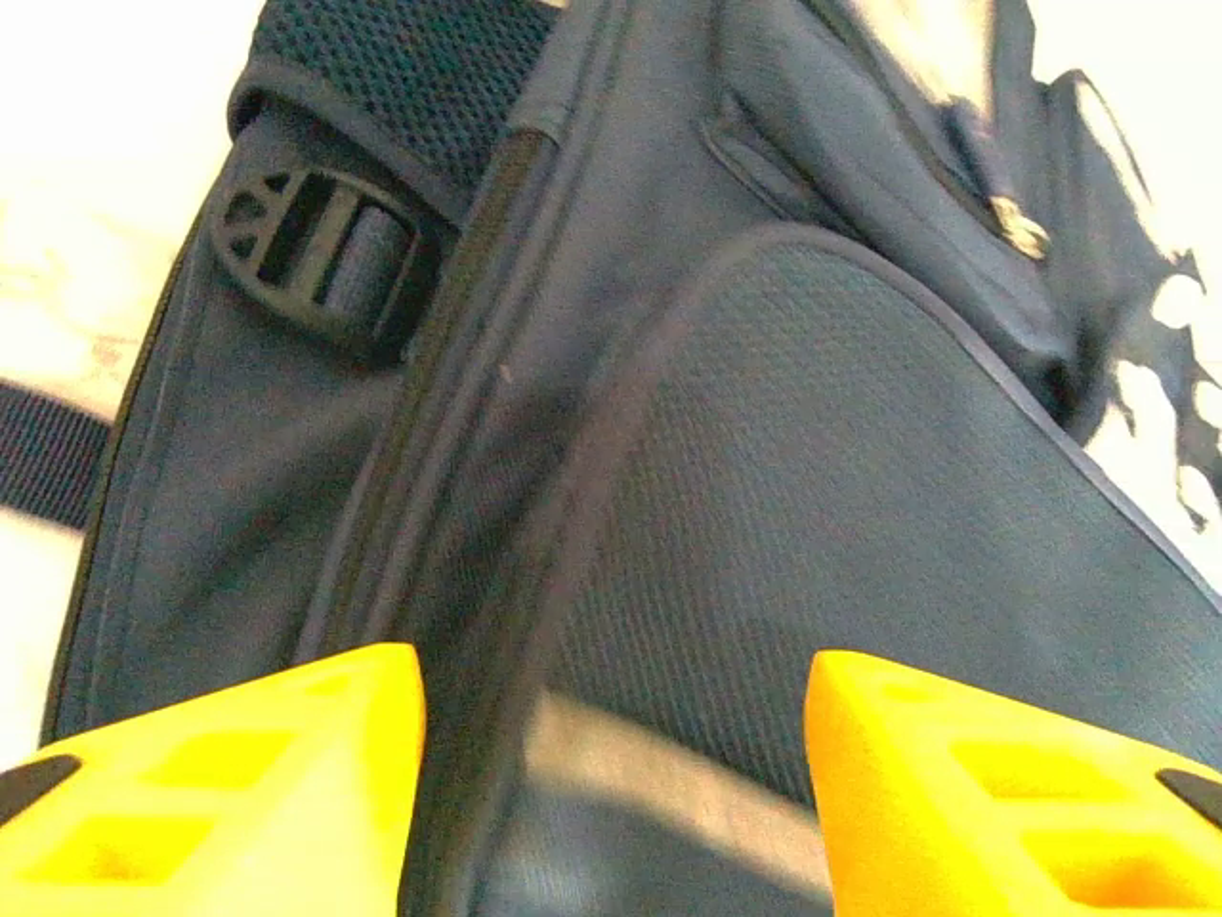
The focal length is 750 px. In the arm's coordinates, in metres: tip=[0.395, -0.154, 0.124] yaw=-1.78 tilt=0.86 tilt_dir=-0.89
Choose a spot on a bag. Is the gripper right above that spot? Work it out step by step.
Bag: at (711, 377)
Spot straight below the gripper: (550, 669)
Offset right in the image: about 0.026 m
Offset up in the image: about 0.045 m
Image right, in the arm's axes = (cos(yaw), sin(yaw)) = (cos(-1.78), sin(-1.78)) = (-0.208, -0.978)
Image up, in the arm's axes = (-sin(yaw), cos(yaw)) = (0.978, -0.208)
Move = offset right * image right + offset up * image up = 0.026 * (-0.208, -0.978) + 0.045 * (0.978, -0.208) = (0.039, -0.035) m
Goal = tip + move = (0.395, -0.154) + (0.039, -0.035) = (0.434, -0.189) m
Length of the move = sqrt(0.039^2 + (-0.035)^2) = 0.052 m
Lined up (within 0.02 m)? 0.052 >= 0.02, so no
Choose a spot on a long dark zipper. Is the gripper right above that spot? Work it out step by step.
Long dark zipper: at (176, 268)
Spot straight below the gripper: (550, 669)
Offset right in the image: about -0.046 m
Offset up in the image: about 0.071 m
Image right, in the arm's axes = (cos(yaw), sin(yaw)) = (cos(-1.78), sin(-1.78)) = (-0.208, -0.978)
Image up, in the arm's axes = (-sin(yaw), cos(yaw)) = (0.978, -0.208)
Move = offset right * image right + offset up * image up = -0.046 * (-0.208, -0.978) + 0.071 * (0.978, -0.208) = (0.079, 0.030) m
Goal = tip + move = (0.395, -0.154) + (0.079, 0.030) = (0.474, -0.124) m
Length of the move = sqrt(0.079^2 + 0.030^2) = 0.085 m
Lined up (within 0.02 m)? 0.085 >= 0.02, so no
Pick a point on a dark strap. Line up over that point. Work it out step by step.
Dark strap: at (52, 444)
Spot straight below the gripper: (550, 669)
Offset right in the image: about -0.064 m
Offset up in the image: about 0.037 m
Image right, in the arm's axes = (cos(yaw), sin(yaw)) = (cos(-1.78), sin(-1.78)) = (-0.208, -0.978)
Image up, in the arm's axes = (-sin(yaw), cos(yaw)) = (0.978, -0.208)
Move = offset right * image right + offset up * image up = -0.064 * (-0.208, -0.978) + 0.037 * (0.978, -0.208) = (0.049, 0.055) m
Goal = tip + move = (0.395, -0.154) + (0.049, 0.055) = (0.444, -0.099) m
Length of the move = sqrt(0.049^2 + 0.055^2) = 0.074 m
Lined up to begin with (within 0.02 m)? 0.074 >= 0.02, so no
